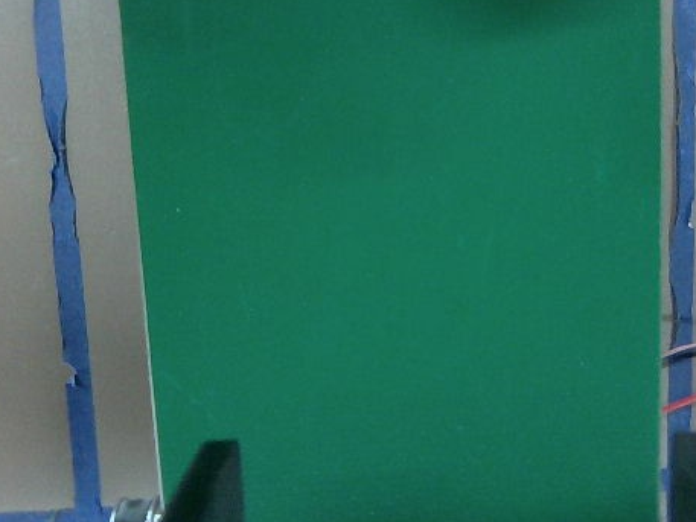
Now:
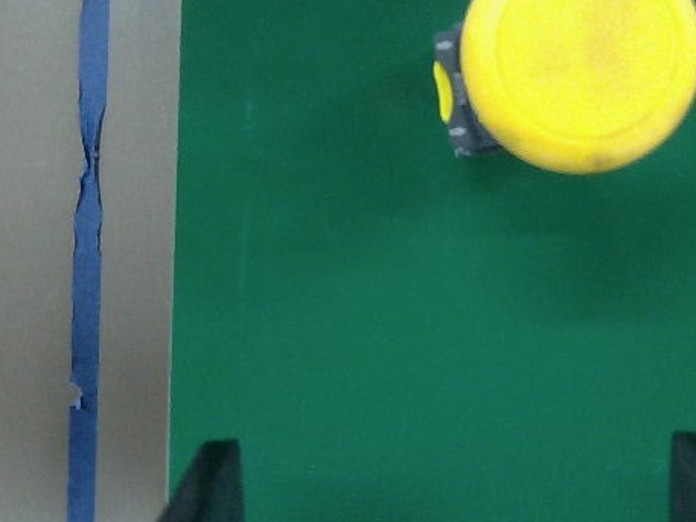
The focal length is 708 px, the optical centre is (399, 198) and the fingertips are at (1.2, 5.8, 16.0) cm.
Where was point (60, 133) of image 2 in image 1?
[26, 130]
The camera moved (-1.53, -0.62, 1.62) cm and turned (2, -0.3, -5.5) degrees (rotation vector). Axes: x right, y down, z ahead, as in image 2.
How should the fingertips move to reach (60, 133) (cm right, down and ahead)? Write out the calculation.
Same point in image 1: (26, 130)
Lens distortion: small
Corrected for the turn = (26, 130) rotated by (-2, 0.3, 5.5) degrees = (39, 120)
Disparity in x = 39 - 60 = -21 px
Pixels from centre = 39 - 399 = -360 px
Depth = (focal length * move right - pixels from centre * move ahead) / disparity = (708 * (-1.53) - (-360) * 1.62) / (-21) = (-1083.24 - (-583.2)) / (-21) = -500.04 / (-21) = 23.8 cm
Right of the camera = (x - centre x) * depth / focal length = (60 - 399) * 23.8 / 708 = -11.4 cm
Down from the camera = (y - centre y) * depth / focal length = (133 - 198) * 23.8 / 708 = -2.2 cm
From the fingertips = (right, down, depth) - fingertips = (-11.4, -2.2, 23.8) - (1.2, 5.8, 16.0) = (-12.6, -8.0, 7.8) cm
Is that point where the fingertips would close? no
